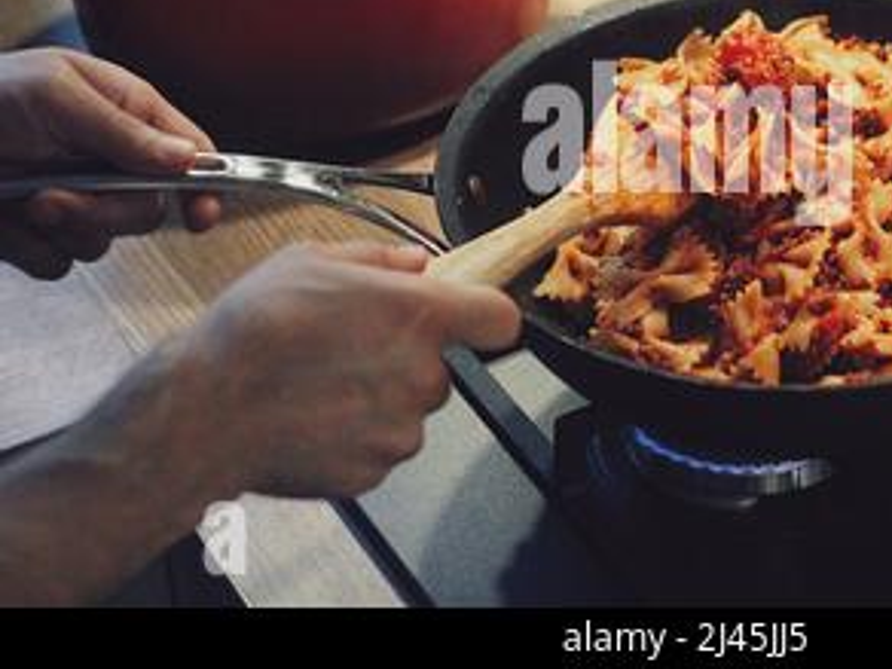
(1) Estimate the distance between the camera and the wooden spoon at column 566, row 215. Give it in metres.
Solution: 1.30 m from the camera.
(2) Say the depth of the burner cap at column 719, row 471. Give it in metres.
Solution: 1.34 m or so.
(3) What depth would a depth sensor at the camera report for the spot at column 823, row 340, in metres?
Solution: 1.29 m from the camera.
(4) i need the depth for the spot at column 811, row 245
Give it in metres.
Solution: Depth: 1.31 m.
(5) Estimate how far from the lens the spot at column 811, row 496 is. Give it in metres.
Solution: Estimated at 1.34 m.
(6) From the camera, how far is the spot at column 410, row 478, in metres?
Solution: Close to 1.37 m.
